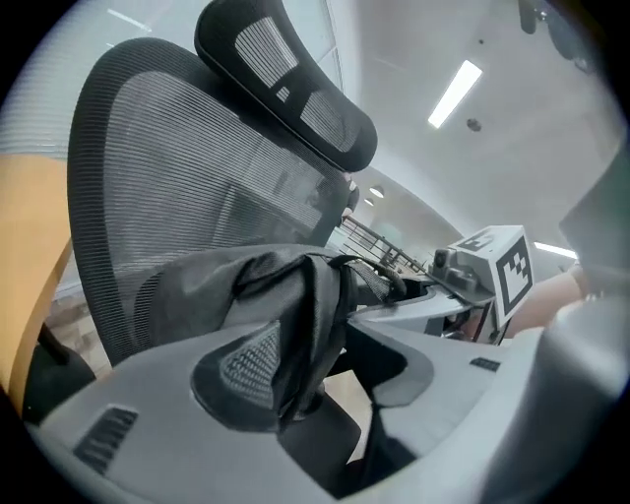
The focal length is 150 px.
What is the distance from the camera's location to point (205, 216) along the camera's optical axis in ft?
0.650

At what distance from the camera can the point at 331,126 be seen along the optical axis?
0.237m

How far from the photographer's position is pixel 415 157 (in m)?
2.446

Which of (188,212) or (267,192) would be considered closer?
(188,212)

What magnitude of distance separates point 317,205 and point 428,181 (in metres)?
3.467

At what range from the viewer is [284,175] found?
26.6 cm

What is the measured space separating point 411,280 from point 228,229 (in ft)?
0.928

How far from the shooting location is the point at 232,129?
17.1 centimetres

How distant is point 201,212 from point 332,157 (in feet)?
0.853

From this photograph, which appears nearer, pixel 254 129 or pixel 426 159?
pixel 254 129

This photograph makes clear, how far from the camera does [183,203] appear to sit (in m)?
0.168

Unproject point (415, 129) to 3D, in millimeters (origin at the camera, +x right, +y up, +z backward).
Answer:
(2118, 2512, -2229)

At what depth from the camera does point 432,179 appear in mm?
2453

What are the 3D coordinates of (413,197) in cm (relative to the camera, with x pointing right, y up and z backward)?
(218.9, 115.0, -281.6)

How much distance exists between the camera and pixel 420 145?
2.320 meters

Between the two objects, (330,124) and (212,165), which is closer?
(212,165)

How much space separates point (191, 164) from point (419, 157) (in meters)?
3.743
